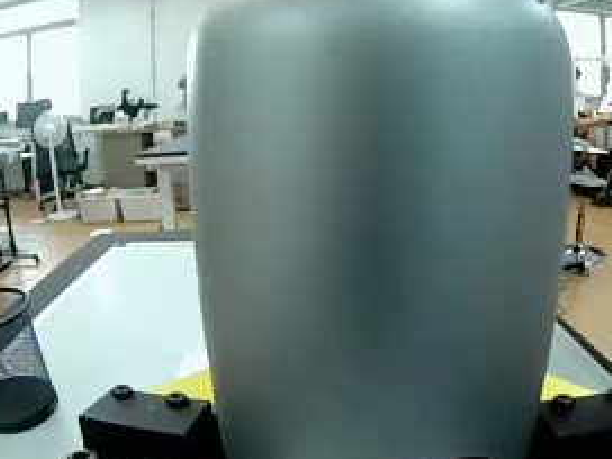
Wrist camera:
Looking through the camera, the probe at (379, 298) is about 0.06 metres away.
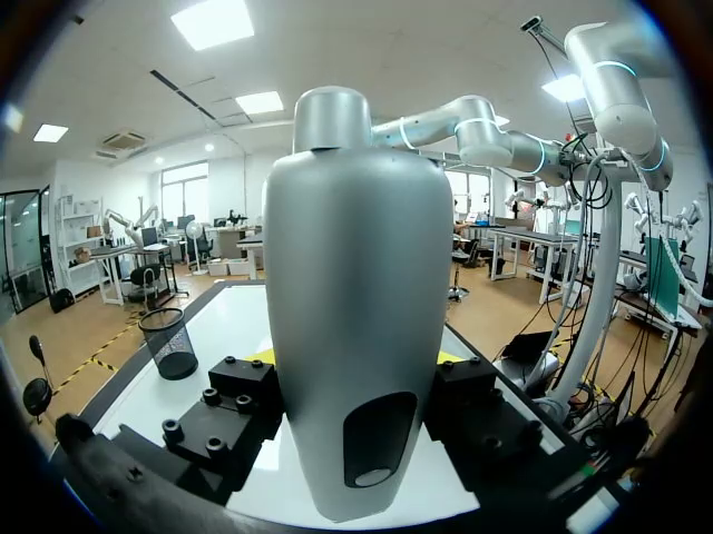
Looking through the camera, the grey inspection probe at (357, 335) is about 0.06 metres away.
